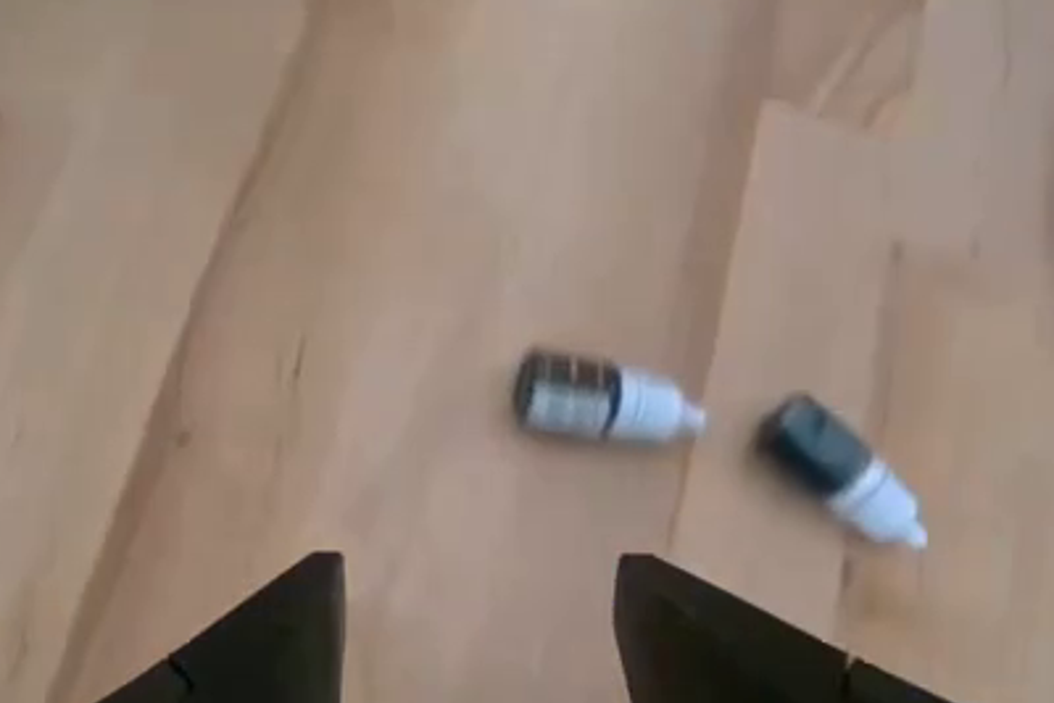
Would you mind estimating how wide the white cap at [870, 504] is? About 0.016 m.
